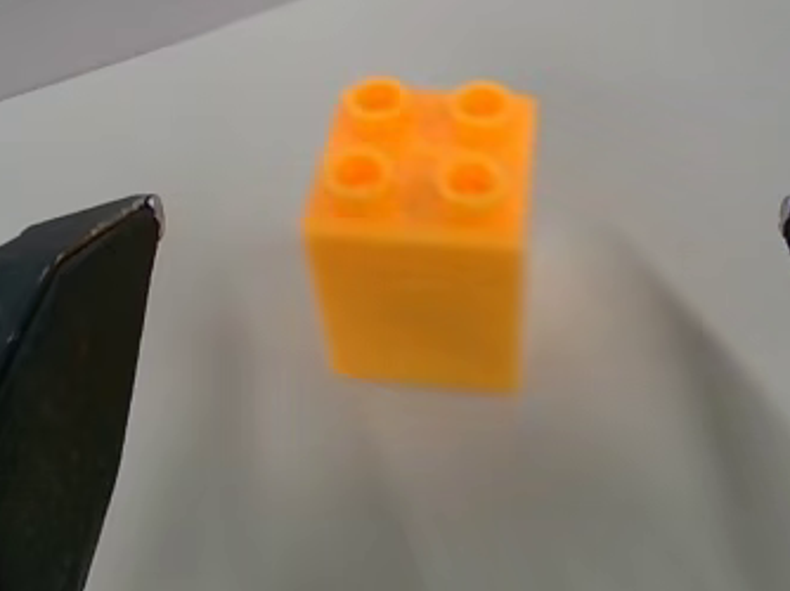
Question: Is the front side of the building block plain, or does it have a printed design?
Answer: It is plain, with no visible printed design.

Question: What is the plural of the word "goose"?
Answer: Geese

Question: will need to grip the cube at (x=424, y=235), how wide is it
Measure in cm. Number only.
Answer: 3.1

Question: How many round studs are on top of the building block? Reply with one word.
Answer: Four

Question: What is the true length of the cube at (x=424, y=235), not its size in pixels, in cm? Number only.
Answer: 4.5

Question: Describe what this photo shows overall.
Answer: An orange toy building block stands on a plain, pale grey surface. Dark gripper fingers show at the left and right edges, with the block between them. The image is somewhat blurry, and soft shadows or reflections fall on the surface.

